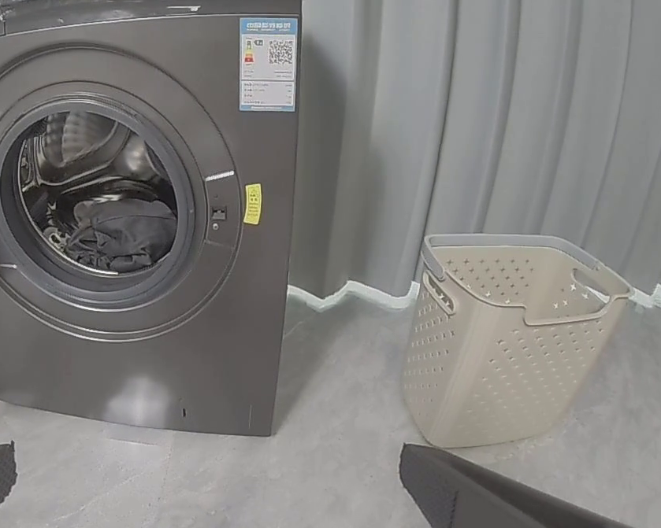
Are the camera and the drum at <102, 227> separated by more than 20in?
Yes.
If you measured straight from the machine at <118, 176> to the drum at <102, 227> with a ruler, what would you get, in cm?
Looks like 10.9cm.
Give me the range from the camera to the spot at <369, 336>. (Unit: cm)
It's 112.4cm away.
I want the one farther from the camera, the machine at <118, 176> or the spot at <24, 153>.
The machine at <118, 176>, it's more distant.
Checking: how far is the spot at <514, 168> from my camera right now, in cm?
116.8cm or so.
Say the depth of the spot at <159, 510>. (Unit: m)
The depth is 0.579m.
